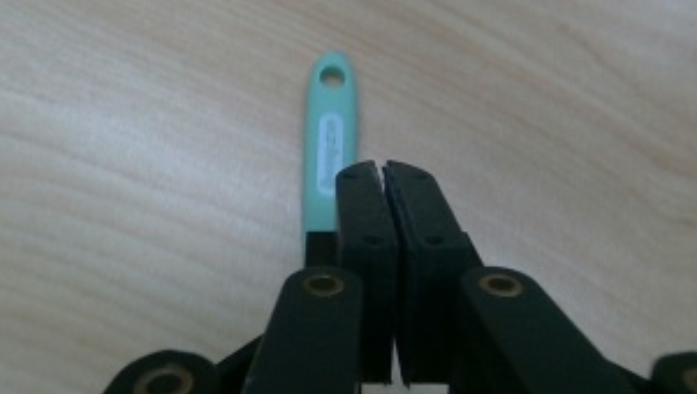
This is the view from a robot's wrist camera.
[request] What's the distance from my viewpoint to the mint-green utensil handle at [327, 140]?
[reply] 5.7 inches
[request] Please tell me the depth of the spot at [596, 239] as seen from the camera.
[reply] 5.9 inches
[request] Which is nearest the camera out of the spot at [452, 45] and the spot at [160, 293]?
[reply] The spot at [160, 293]
[request] depth of the spot at [607, 165]
[reply] 6.1 inches
[request] How far is the spot at [160, 293] away from the mint-green utensil handle at [327, 140]?
[reply] 2.5 inches
